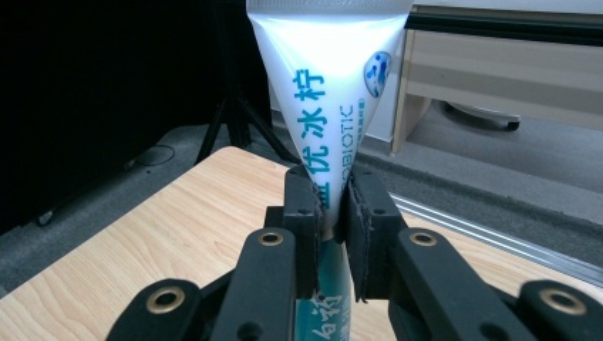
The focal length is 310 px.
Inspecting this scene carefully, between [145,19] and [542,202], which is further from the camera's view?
[145,19]

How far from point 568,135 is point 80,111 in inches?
89.53

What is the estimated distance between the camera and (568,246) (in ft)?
3.496

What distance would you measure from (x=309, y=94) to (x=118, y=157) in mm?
1614

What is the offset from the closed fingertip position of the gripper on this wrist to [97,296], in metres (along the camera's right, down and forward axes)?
(-0.252, 0.144, 0.254)

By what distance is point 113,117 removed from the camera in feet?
4.437

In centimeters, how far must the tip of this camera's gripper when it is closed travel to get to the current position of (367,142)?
151.5

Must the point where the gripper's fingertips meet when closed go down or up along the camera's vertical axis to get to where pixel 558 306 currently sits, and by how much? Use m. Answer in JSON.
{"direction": "down", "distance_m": 0.017}

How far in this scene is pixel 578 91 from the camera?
1.012 meters

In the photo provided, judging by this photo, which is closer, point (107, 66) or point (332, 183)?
point (332, 183)

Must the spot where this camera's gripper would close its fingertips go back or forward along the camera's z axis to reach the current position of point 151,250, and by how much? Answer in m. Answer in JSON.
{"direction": "forward", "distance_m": 0.303}

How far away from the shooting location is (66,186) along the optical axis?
4.291ft

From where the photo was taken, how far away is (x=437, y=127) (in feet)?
5.562

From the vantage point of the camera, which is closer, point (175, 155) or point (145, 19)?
point (145, 19)

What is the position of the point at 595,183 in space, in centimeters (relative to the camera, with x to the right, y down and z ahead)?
(123.4, 5.8, 128.9)

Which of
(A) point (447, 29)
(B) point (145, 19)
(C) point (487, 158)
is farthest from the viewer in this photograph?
(C) point (487, 158)

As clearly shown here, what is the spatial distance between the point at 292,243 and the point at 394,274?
27mm

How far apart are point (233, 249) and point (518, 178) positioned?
1.400 m

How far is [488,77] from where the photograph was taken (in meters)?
1.138

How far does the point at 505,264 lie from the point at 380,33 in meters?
0.394

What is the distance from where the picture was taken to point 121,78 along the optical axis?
131.9cm

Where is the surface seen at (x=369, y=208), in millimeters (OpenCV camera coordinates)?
(17, 10, 77)

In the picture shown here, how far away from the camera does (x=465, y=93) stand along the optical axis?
1.211m

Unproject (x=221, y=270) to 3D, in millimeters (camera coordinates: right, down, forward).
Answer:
(-99, 125, 383)

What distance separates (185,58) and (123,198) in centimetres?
73.9

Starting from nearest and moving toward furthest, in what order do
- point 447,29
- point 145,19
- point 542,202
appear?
point 447,29
point 542,202
point 145,19

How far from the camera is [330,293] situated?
0.101 meters
